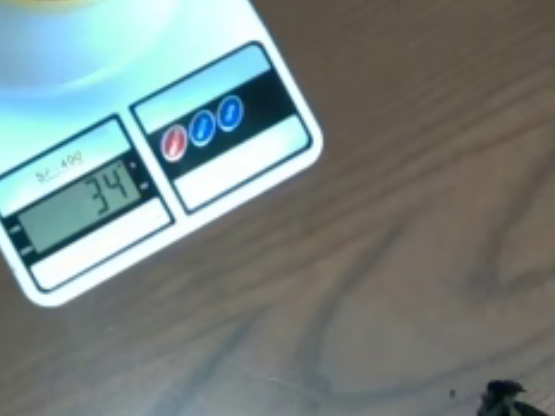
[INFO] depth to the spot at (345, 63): 387 millimetres
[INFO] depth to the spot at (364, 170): 383 millimetres
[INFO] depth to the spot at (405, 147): 389 millimetres
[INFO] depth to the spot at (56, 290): 328 millimetres
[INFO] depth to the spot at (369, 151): 385 millimetres
